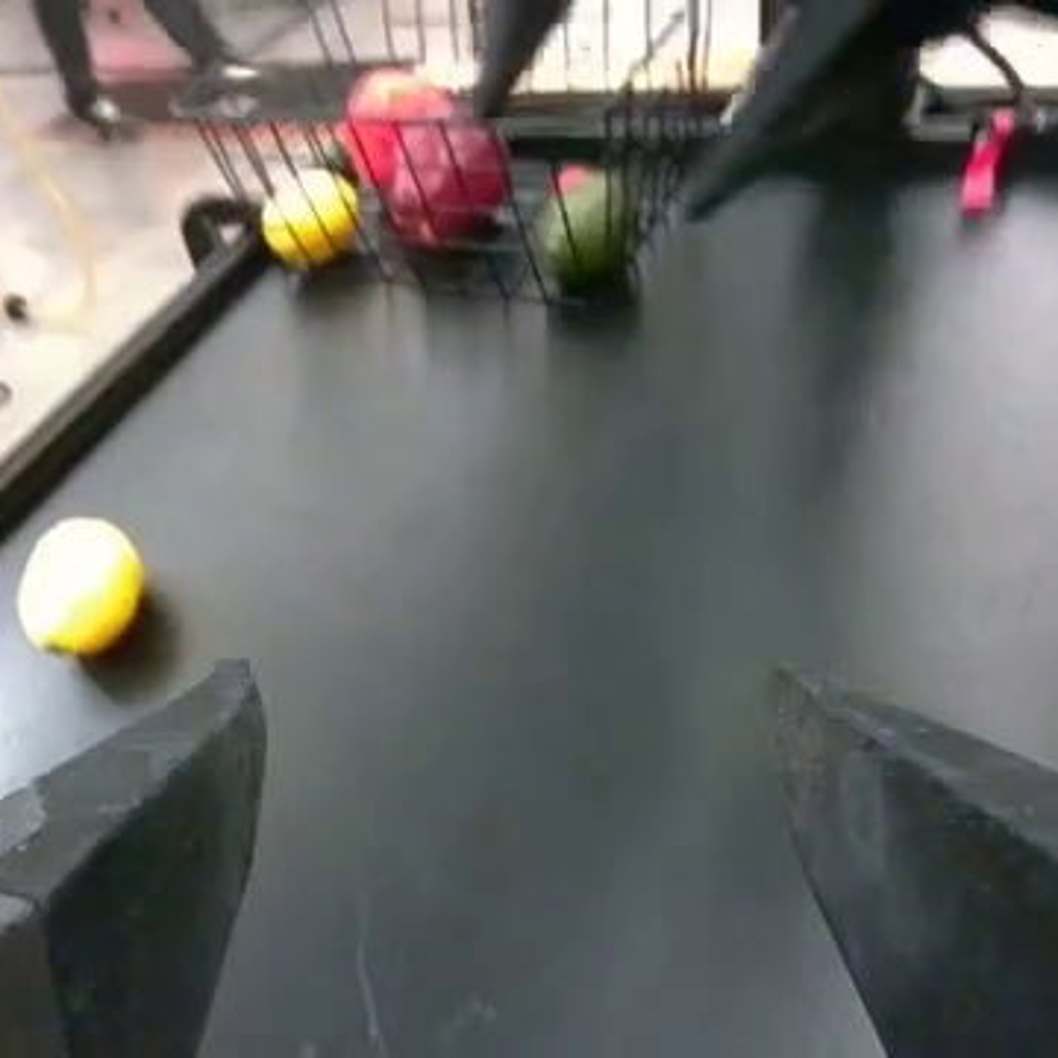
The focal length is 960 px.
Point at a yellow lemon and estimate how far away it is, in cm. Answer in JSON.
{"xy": [83, 574], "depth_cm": 42.2}
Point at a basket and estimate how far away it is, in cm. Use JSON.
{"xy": [468, 230], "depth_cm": 61.5}
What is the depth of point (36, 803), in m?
0.071
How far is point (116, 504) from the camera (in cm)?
51.7
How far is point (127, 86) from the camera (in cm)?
380.7
